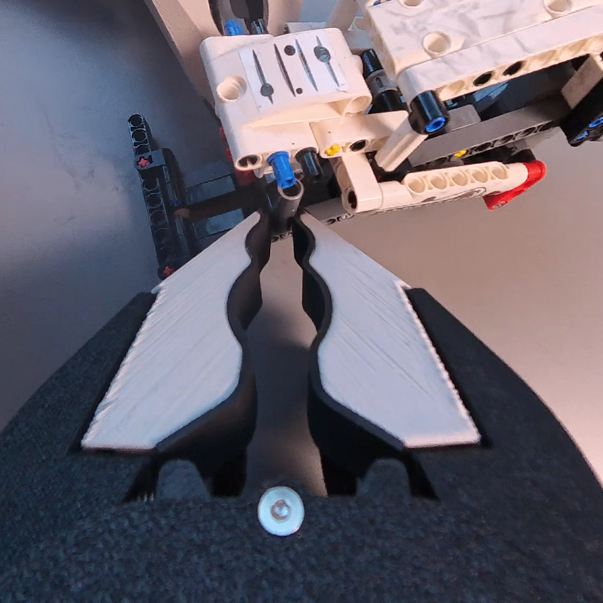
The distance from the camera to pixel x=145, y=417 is 6.9 centimetres.
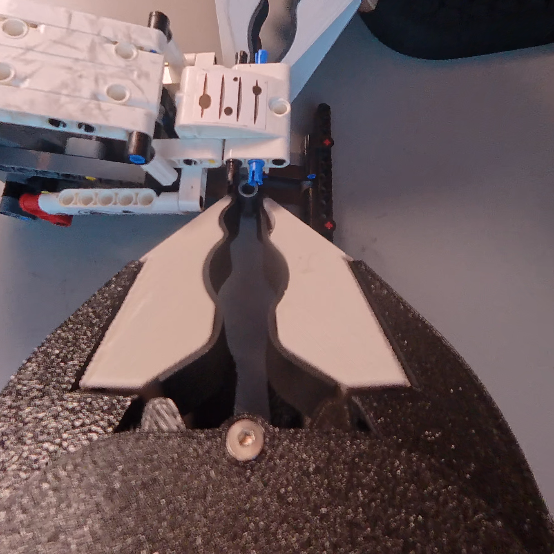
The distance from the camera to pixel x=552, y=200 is 20.9 centimetres.
